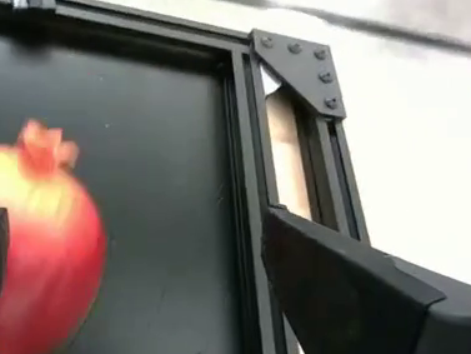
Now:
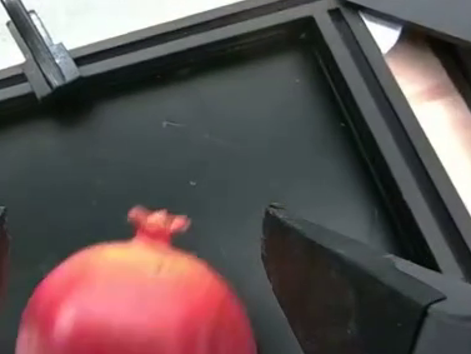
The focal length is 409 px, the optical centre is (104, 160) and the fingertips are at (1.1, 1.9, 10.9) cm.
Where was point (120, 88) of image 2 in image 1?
[76, 41]
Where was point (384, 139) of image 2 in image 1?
[248, 158]
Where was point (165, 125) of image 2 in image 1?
[100, 79]
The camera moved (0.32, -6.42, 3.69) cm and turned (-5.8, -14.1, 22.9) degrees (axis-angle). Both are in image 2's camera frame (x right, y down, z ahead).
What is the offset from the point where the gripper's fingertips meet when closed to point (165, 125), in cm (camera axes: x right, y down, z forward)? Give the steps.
In image 1: (100, 79)
Lens distortion: small
With the camera's turn undone = (100, 79) rotated by (5.8, 14.1, -22.9) degrees = (159, 22)
Shift in y = 22 - 125 = -103 px
Pixels from centre = 22 - 160 = -138 px
Depth = (focal length · move down - pixels from centre · move ahead) / shift = (409 · (-6.42) - (-138) · 3.69) / (-103) = (-2625.78 - (-509.22)) / (-103) = -2116.56 / (-103) = 20.5 cm
Right of the camera = (x - centre x) · depth / focal length = (165 - 104) · 20.5 / 409 = 3.1 cm
Down from the camera = (y - centre y) · depth / focal length = (125 - 160) · 20.5 / 409 = -1.8 cm
Offset = (right, down, depth) - fingertips = (3.1, -1.8, 20.5) - (1.1, 1.9, 10.9) = (2.0, -3.7, 9.6) cm
Between the fingers? no
